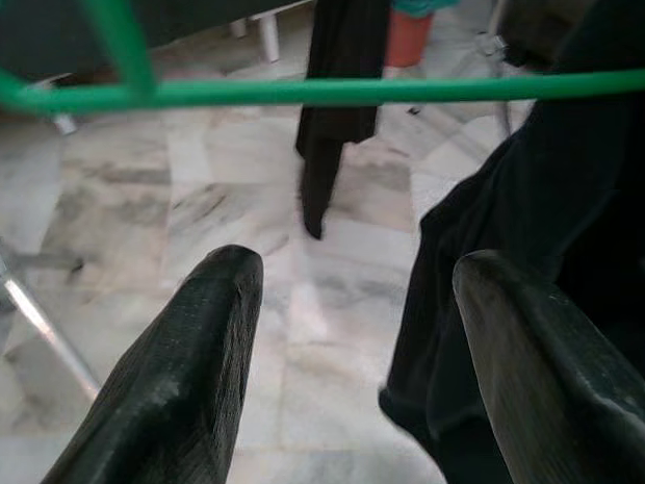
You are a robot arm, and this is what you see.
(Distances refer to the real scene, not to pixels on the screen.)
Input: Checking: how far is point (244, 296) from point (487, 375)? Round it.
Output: Approx. 5 centimeters
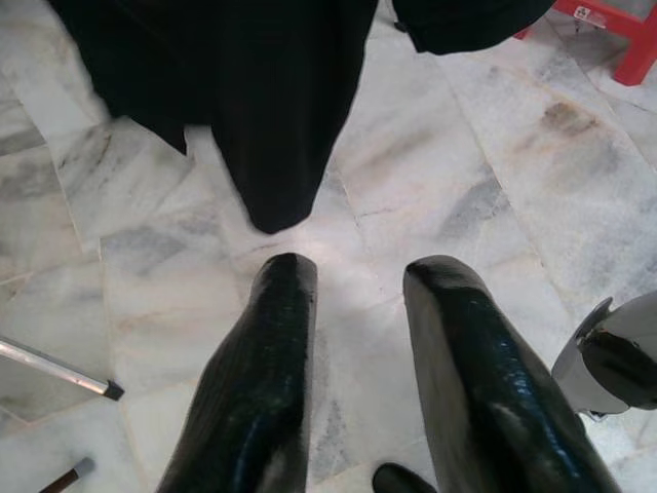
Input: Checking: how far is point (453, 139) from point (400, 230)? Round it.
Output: Approx. 26 centimeters
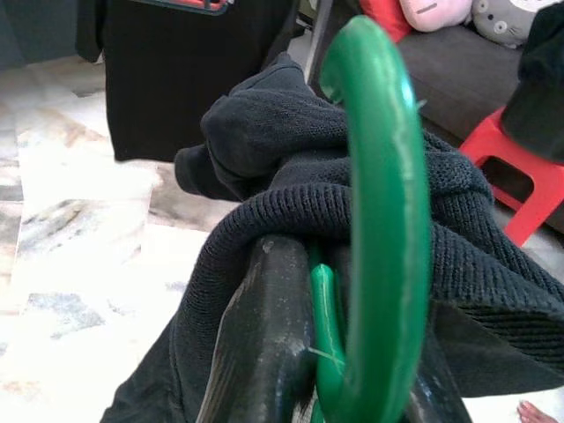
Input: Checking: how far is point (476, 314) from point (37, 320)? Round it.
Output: Approx. 98 centimeters
